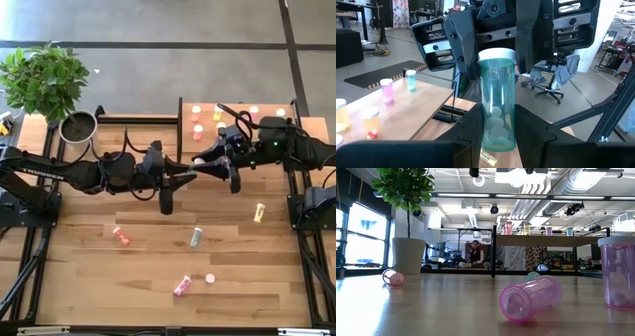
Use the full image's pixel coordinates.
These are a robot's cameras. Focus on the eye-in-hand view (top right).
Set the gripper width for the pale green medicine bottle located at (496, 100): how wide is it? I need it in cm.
2.1 centimetres.
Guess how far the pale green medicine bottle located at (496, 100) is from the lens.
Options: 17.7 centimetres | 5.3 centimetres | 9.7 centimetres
9.7 centimetres
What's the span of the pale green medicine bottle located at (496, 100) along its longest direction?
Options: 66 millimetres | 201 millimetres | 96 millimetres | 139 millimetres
66 millimetres
